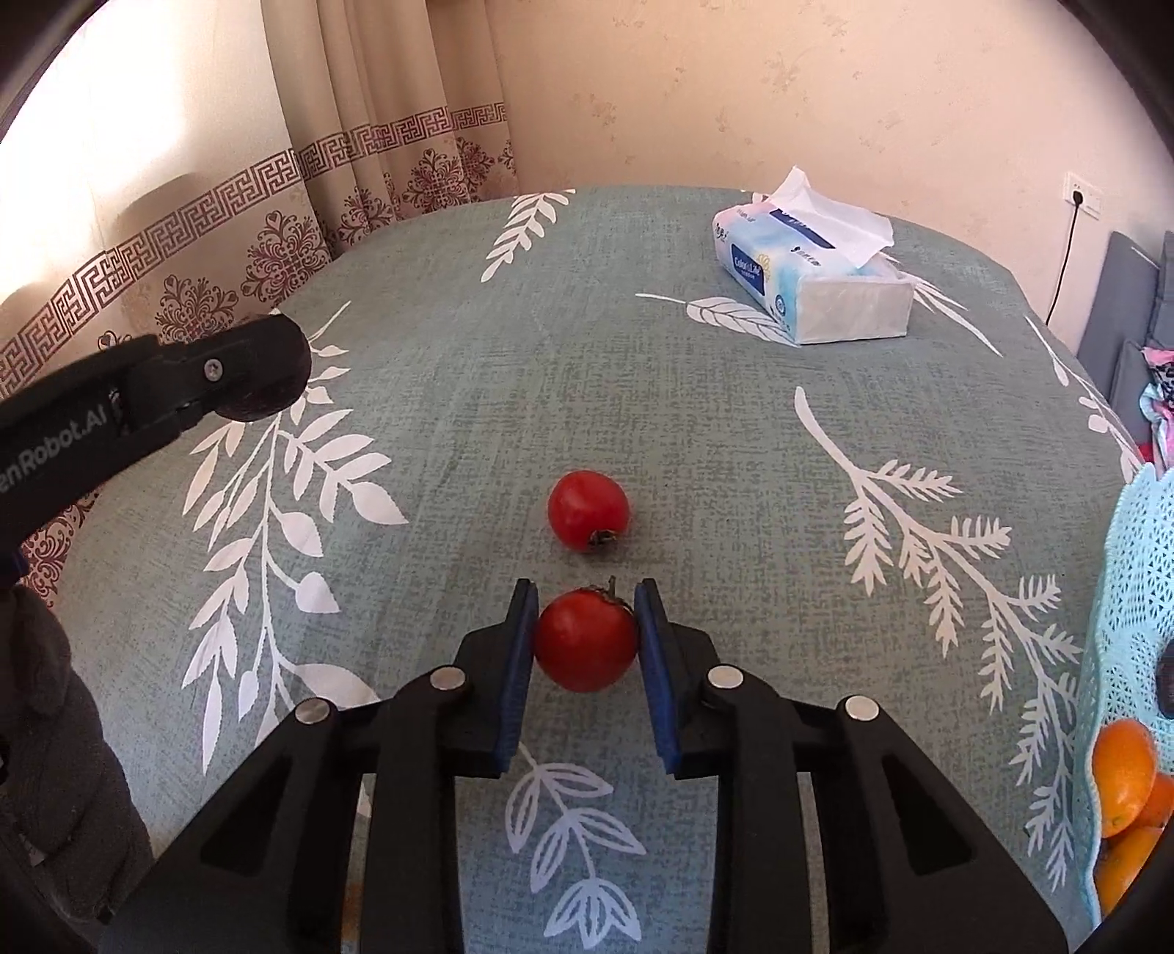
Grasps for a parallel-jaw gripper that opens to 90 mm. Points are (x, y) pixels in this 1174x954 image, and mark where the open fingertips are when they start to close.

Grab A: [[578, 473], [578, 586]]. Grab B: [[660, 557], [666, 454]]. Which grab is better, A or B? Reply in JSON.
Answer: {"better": "A", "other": "misses"}

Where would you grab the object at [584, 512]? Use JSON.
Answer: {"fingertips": [[522, 537], [657, 510]]}

